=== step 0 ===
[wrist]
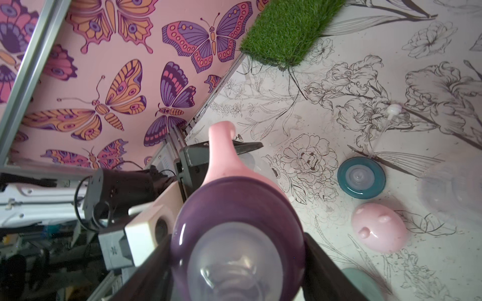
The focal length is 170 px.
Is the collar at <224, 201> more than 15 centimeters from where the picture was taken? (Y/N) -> N.
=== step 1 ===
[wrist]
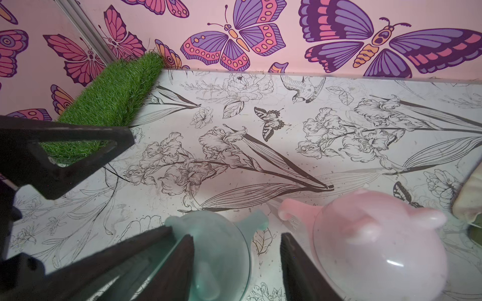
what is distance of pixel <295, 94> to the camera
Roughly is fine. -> ~41 centimeters.
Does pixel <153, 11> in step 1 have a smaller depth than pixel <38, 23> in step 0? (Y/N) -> N.
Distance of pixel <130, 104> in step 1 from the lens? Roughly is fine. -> ~42 centimeters.
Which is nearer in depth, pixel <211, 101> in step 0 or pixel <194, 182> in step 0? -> Pixel <194, 182> in step 0.
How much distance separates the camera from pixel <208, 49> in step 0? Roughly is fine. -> ~56 centimeters.
